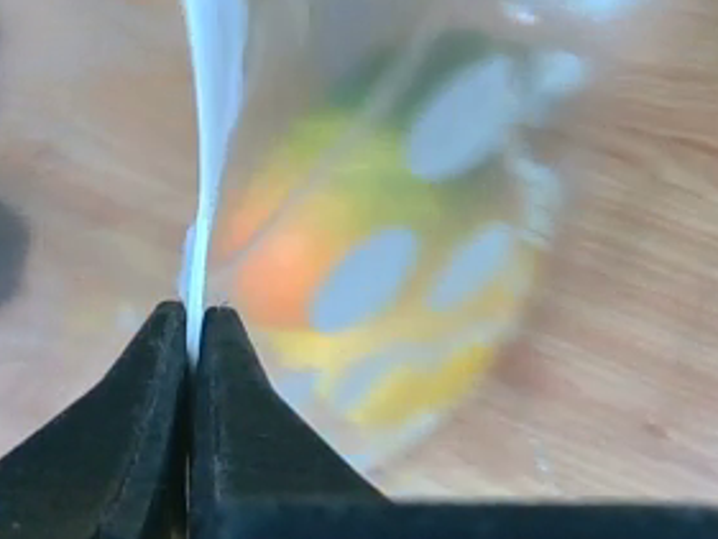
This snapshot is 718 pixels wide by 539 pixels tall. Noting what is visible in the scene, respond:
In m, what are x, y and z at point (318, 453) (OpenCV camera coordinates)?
(-0.004, 0.017, 0.091)

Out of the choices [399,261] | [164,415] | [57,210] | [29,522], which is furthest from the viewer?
[57,210]

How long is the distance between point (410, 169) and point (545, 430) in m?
0.110

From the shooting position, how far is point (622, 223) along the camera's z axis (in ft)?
1.281

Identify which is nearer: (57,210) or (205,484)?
(205,484)

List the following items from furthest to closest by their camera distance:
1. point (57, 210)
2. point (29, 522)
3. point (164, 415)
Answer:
point (57, 210), point (164, 415), point (29, 522)

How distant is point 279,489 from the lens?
0.082 m

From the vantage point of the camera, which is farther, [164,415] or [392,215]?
[392,215]

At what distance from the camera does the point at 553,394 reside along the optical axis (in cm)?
38.9

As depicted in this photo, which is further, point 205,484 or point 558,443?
point 558,443

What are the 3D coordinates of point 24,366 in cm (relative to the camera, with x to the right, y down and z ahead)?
(-14.7, 4.3, 42.5)

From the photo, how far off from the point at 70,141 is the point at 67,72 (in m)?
0.032

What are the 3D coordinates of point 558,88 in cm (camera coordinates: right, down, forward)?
(7.7, -7.2, 39.8)

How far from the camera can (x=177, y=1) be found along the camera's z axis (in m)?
0.430

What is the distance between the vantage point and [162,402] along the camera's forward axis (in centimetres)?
10.4

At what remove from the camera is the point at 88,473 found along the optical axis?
8.3 cm

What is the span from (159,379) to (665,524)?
0.082m

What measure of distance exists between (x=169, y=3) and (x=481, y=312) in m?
0.191

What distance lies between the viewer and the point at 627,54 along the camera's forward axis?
39.5 centimetres

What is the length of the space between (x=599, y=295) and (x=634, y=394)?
0.126 feet

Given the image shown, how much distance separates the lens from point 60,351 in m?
0.423

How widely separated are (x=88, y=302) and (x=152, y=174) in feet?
0.204

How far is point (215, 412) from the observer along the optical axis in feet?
0.329
